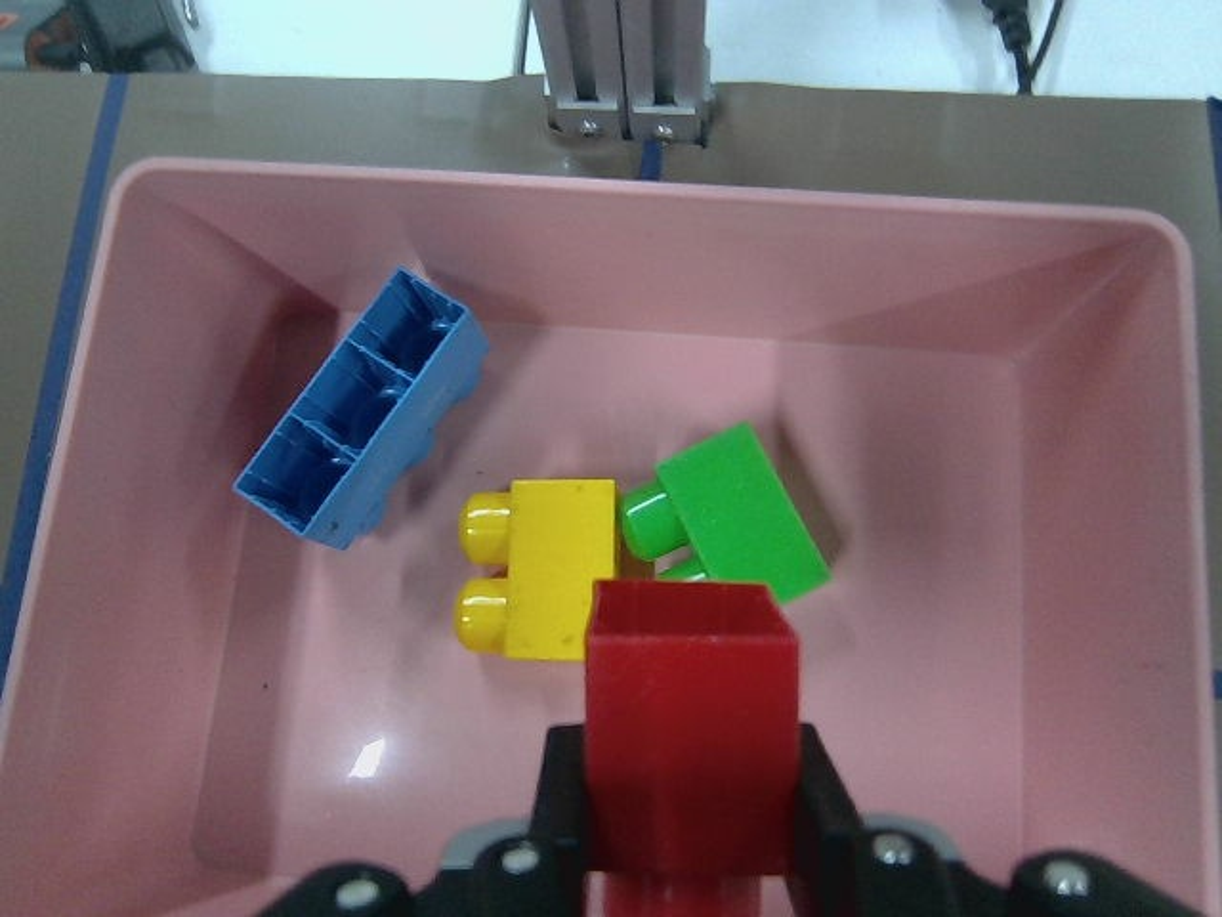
Operator: If the frame were rotated by one half-turn, where would the red block seen at (x=690, y=660) sit relative to the blue block seen at (x=354, y=430), right or left?
Robot: left
Operator: A lid slides in horizontally and hides the blue block seen at (x=354, y=430) only after hiding the red block seen at (x=690, y=660). From which side of the image does it enter: right or left?
Robot: right
